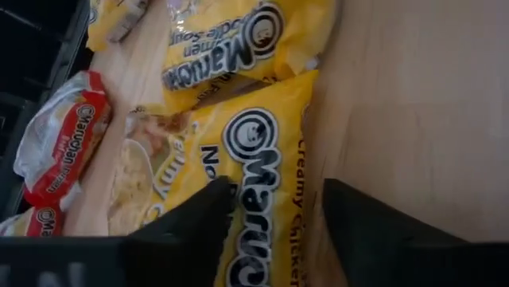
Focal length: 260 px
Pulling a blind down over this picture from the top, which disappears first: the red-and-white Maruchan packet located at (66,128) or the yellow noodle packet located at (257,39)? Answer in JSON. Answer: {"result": "the yellow noodle packet"}
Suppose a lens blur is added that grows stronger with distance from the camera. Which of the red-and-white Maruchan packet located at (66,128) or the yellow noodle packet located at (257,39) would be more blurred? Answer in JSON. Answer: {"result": "the red-and-white Maruchan packet"}
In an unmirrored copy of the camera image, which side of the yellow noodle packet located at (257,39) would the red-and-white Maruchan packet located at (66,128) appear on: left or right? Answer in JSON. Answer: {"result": "left"}
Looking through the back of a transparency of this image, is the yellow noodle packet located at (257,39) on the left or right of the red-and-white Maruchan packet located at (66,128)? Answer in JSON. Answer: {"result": "left"}
